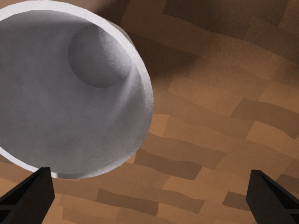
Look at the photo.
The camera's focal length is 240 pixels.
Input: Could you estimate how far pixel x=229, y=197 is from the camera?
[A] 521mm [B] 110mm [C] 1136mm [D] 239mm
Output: D
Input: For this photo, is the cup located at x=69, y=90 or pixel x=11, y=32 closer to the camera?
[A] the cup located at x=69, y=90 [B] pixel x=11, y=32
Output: B
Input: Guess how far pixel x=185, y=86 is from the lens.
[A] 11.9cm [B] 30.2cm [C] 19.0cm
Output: C
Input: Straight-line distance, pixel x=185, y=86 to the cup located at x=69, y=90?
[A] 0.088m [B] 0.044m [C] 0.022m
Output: A
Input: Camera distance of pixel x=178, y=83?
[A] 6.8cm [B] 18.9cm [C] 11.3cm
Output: B
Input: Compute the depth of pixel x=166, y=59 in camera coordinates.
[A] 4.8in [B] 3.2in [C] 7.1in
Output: C
